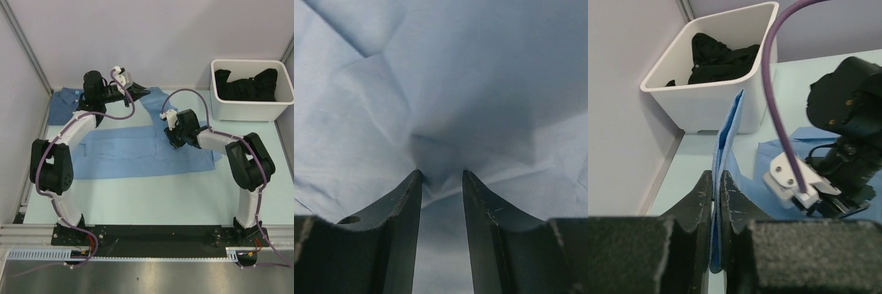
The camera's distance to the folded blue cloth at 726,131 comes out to 0.15 meters.
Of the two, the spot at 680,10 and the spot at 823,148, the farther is the spot at 680,10.
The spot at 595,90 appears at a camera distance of 0.42 meters.
